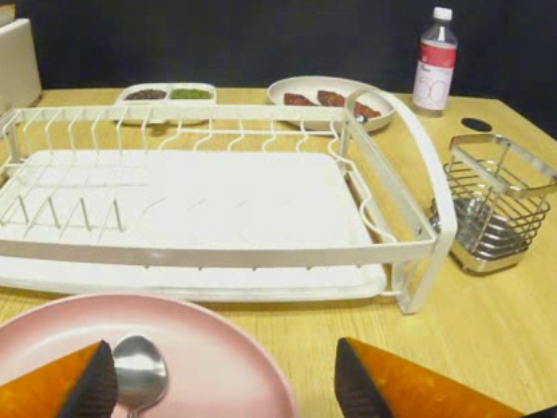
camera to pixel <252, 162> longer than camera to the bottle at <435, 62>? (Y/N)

N

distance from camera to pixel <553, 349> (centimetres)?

26 cm

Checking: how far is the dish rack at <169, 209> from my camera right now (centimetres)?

40 cm

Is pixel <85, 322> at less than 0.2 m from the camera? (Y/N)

N

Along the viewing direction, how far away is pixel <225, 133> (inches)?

21 in

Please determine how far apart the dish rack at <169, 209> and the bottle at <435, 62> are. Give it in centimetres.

48 cm

